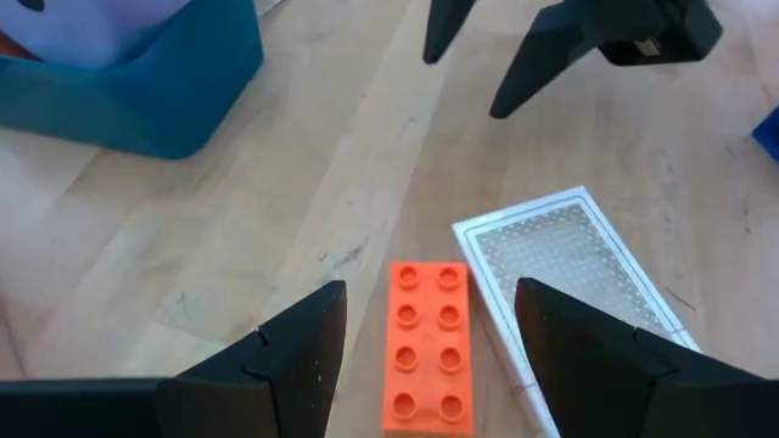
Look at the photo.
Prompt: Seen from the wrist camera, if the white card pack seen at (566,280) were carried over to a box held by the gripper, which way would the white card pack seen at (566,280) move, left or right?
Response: Left.

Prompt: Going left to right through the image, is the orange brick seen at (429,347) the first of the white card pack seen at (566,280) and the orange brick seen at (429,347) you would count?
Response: Yes.

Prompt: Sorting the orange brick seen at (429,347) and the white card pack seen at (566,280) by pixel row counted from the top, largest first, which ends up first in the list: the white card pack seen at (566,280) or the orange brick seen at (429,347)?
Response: The orange brick.

